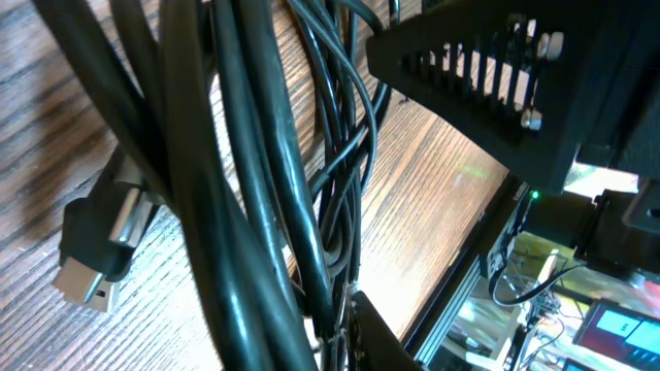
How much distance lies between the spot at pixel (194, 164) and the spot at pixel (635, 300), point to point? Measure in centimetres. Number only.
168.4
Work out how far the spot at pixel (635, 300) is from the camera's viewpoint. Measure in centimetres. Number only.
121.7
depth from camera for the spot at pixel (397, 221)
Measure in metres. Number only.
0.244
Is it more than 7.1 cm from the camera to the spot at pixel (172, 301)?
yes
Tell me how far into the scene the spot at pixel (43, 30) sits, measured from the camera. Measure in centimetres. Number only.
8.0
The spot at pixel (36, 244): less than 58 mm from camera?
no
